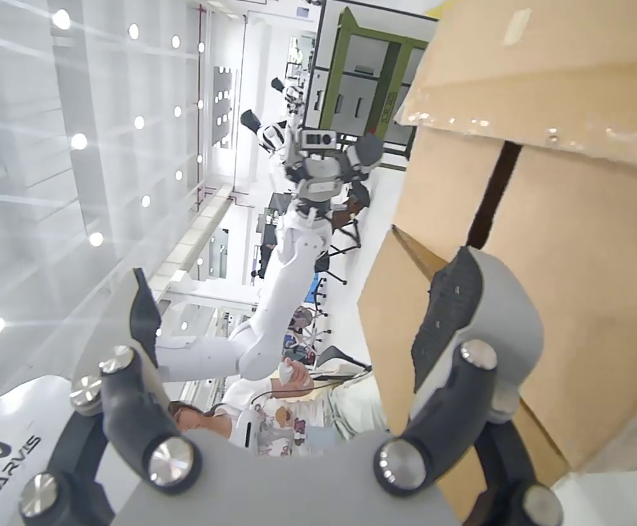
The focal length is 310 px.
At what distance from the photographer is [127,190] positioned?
199.61 inches

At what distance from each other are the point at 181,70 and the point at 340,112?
19.045 feet

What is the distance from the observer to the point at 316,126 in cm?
189.5

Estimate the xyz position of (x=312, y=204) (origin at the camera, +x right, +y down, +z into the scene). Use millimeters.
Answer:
(-14, -96, 498)

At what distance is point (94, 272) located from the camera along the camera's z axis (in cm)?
472.4

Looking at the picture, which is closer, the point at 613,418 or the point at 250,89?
the point at 613,418

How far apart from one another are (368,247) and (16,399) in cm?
290.1

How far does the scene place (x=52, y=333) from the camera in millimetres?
4104

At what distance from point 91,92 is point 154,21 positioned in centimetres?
202.0

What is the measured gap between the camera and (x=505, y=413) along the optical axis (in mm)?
76

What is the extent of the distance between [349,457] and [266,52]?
7250 mm

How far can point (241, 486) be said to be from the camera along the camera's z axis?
0.178 ft

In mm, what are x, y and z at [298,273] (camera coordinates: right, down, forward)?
(-46, 21, 592)

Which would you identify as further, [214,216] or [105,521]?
[214,216]

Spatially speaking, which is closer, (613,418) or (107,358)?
(107,358)

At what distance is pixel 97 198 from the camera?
453.3 cm

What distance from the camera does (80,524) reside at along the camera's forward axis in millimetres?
53
